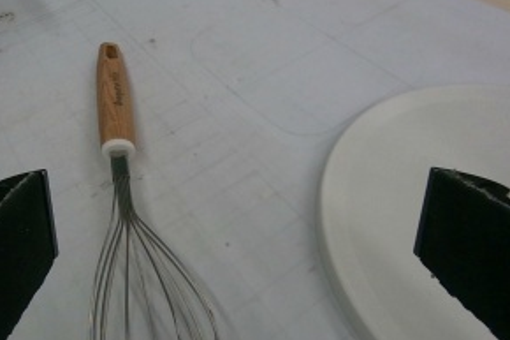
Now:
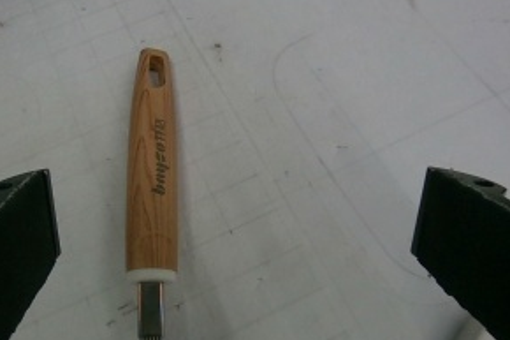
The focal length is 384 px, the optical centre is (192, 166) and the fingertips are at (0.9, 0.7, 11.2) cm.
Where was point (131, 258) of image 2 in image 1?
[103, 137]
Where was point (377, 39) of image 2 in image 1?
[256, 22]
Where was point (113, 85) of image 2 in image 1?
[82, 70]
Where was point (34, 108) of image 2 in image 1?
[27, 90]
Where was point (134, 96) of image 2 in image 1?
[97, 68]
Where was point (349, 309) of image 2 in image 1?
[256, 159]
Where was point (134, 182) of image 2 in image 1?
[101, 101]
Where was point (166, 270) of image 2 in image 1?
[128, 141]
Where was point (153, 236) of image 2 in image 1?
[117, 125]
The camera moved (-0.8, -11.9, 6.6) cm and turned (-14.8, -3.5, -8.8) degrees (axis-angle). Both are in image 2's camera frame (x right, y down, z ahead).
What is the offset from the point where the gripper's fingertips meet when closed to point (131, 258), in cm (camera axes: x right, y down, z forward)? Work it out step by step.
Match in image 1: (103, 137)
Lens distortion: small
Without the rotation = (103, 137) rotated by (14.8, 3.5, 8.8) degrees = (137, 22)
Shift in y = 22 − 258 = -236 px
Pixels from centre = 22 − 166 = -144 px
Depth = (focal length × move down − pixels from centre × move ahead) / shift = (384 × (-11.9) − (-144) × 6.6) / (-236) = (-4569.6 − (-950.4)) / (-236) = -3619.2 / (-236) = 15.3 cm
Right of the camera = (x − centre x) × depth / focal length = (131 − 192) × 15.3 / 384 = -2.4 cm
Down from the camera = (y − centre y) × depth / focal length = (258 − 166) × 15.3 / 384 = 3.7 cm
From the fingertips = (right, down, depth) − fingertips = (-2.4, 3.7, 15.3) − (0.9, 0.7, 11.2) = (-3.3, 3.0, 4.1) cm
Is that point where the fingertips would close? no
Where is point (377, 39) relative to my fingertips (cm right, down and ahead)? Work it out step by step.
Match in image 1: (256, 22)
Lens distortion: small
Without the rotation = (256, 22) rotated by (14.8, 3.5, 8.8) degrees = (325, -93)
Shift in y = -93 − 39 = -132 px
Pixels from centre = -93 − 166 = -259 px
Depth = (focal length × move down − pixels from centre × move ahead) / shift = (384 × (-11.9) − (-259) × 6.6) / (-132) = (-4569.6 − (-1709.4)) / (-132) = -2860.2 / (-132) = 21.7 cm
Right of the camera = (x − centre x) × depth / focal length = (377 − 192) × 21.7 / 384 = 10.5 cm
Down from the camera = (y − centre y) × depth / focal length = (39 − 166) × 21.7 / 384 = -7.2 cm
From the fingertips = (right, down, depth) − fingertips = (10.5, -7.2, 21.7) − (0.9, 0.7, 11.2) = (9.6, -7.9, 10.5) cm
Is that point where the fingertips would close? no
